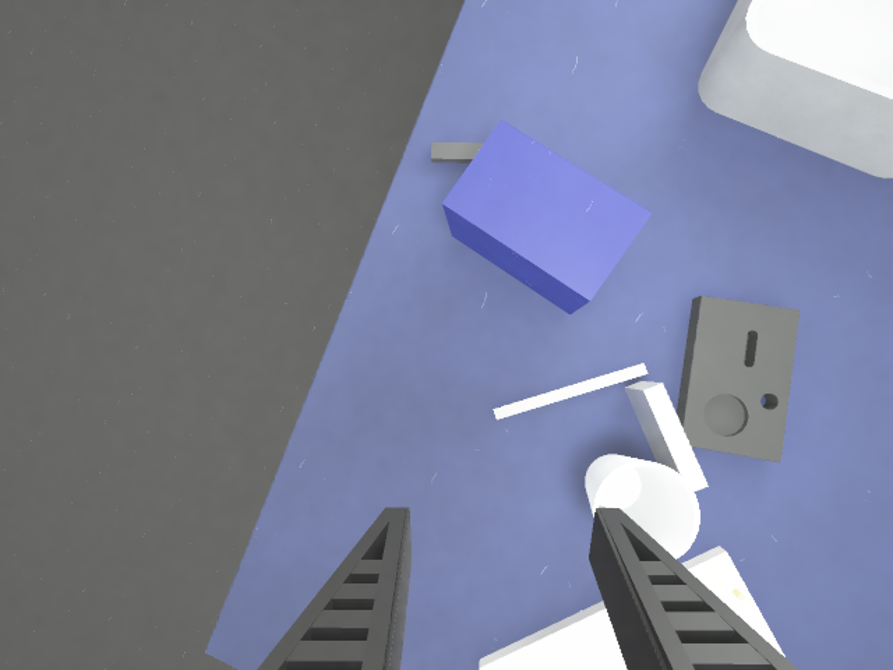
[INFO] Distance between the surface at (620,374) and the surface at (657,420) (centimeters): 5.6
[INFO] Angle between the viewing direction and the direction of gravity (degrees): 7
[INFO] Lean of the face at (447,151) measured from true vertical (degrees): 87
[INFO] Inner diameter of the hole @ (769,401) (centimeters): 1.3
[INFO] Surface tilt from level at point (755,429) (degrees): 0
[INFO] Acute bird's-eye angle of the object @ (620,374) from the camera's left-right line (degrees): 17
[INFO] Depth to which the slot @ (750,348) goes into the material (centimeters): 1.3
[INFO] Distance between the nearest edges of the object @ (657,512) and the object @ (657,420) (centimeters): 0.9
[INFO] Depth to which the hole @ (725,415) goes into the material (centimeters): 0.5
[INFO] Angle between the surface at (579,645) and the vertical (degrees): 90
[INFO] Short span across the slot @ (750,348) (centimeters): 0.8
